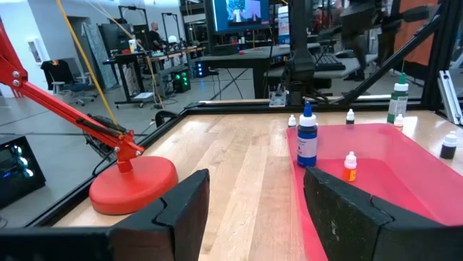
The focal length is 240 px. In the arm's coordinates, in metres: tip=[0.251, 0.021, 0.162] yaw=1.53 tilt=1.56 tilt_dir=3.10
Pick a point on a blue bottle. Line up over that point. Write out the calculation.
Blue bottle: at (307, 136)
Going straight down, the gripper lands: below the picture
Gap right in the picture ~ 0.111 m
Gap up in the picture ~ 0.287 m
Picture right, in the arm's axes = (cos(yaw), sin(yaw)) = (cos(1.53), sin(1.53)) = (0.041, 0.999)
Picture up, in the arm's axes = (-sin(yaw), cos(yaw)) = (-0.999, 0.041)
Move = gap right * picture right + gap up * picture up = 0.111 * (0.041, 0.999) + 0.287 * (-0.999, 0.041) = (-0.282, 0.123) m
Goal = tip + move = (0.251, 0.021) + (-0.282, 0.123) = (-0.031, 0.144) m
Distance to move = sqrt((-0.282)**2 + 0.123**2) = 0.308 m
Already lined up (within 0.02 m)? 0.308 >= 0.02, so no
